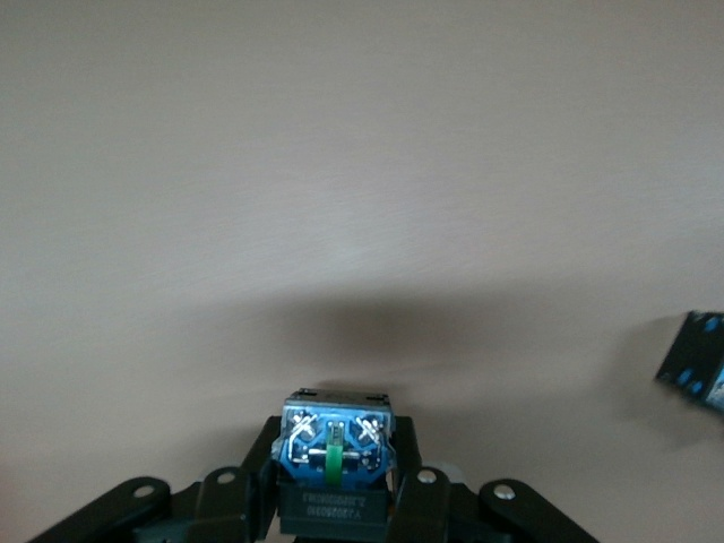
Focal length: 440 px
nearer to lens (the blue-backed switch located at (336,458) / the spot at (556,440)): The blue-backed switch located at (336,458)
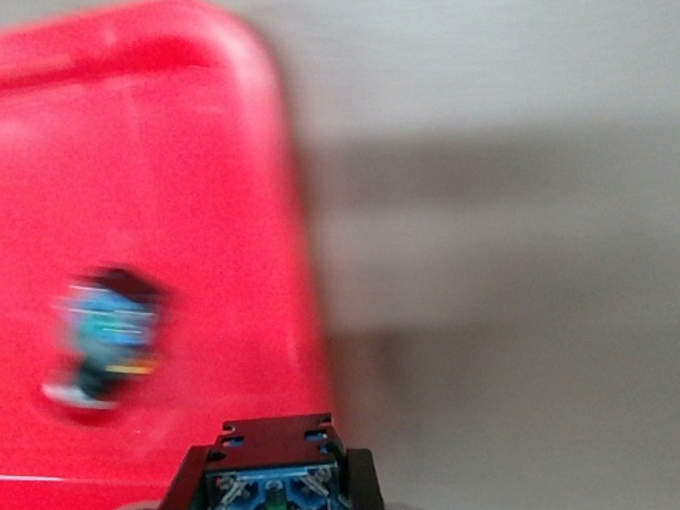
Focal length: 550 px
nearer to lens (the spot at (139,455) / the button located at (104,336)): The button located at (104,336)
